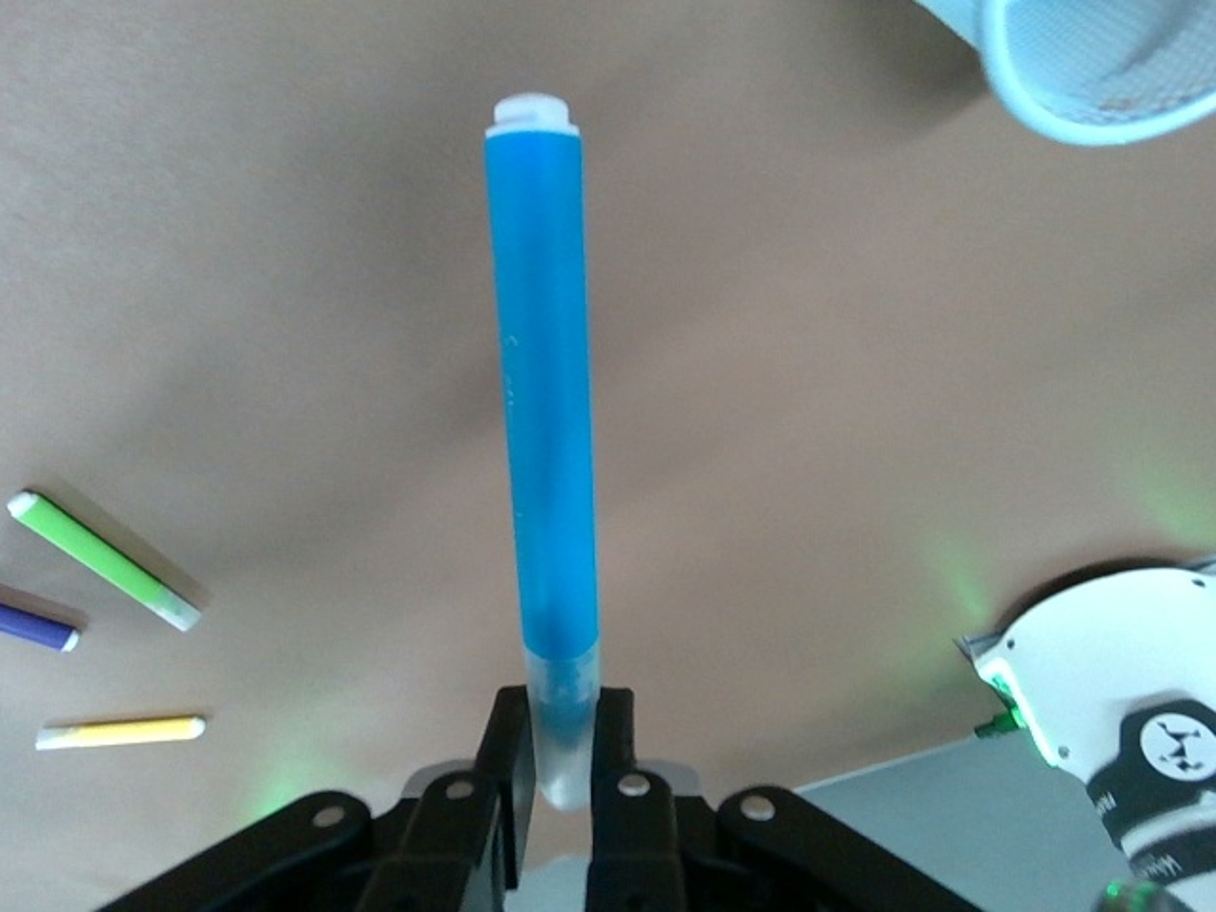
1. From where this photo was taken, how far away is the blue marker at (534, 147)? Use mm.
106
2. Any idea how wide the blue marker at (534, 147) is? Use mm.
14
